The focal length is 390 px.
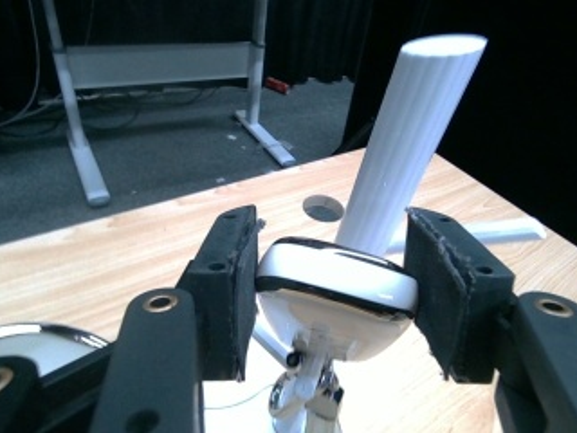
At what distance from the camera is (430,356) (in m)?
0.332

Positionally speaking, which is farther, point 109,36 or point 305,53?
point 305,53

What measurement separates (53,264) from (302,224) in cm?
24.2

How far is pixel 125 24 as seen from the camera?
1678mm

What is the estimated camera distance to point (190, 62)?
5.123 feet

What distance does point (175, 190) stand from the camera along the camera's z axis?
4.696 feet

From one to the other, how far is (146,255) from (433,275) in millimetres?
328

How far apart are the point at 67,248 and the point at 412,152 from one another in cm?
34.9

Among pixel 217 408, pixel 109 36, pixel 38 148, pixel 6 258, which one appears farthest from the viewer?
pixel 109 36

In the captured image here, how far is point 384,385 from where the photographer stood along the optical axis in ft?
1.002

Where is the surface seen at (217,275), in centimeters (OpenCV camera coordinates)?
(-1.3, 1.1, 7.3)

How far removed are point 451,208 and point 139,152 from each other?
1.374 meters

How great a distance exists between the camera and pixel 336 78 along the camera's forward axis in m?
2.591

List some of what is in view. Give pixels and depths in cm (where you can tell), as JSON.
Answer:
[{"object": "post", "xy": [412, 136], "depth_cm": 10.9}, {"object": "short white peg", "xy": [511, 231]}, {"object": "black band", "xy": [329, 296]}]

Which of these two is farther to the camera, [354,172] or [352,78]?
[352,78]

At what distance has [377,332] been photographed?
0.091m

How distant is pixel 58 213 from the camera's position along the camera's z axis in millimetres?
1271

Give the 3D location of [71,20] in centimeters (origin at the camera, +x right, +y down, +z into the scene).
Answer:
(-86.8, -78.2, 156.5)
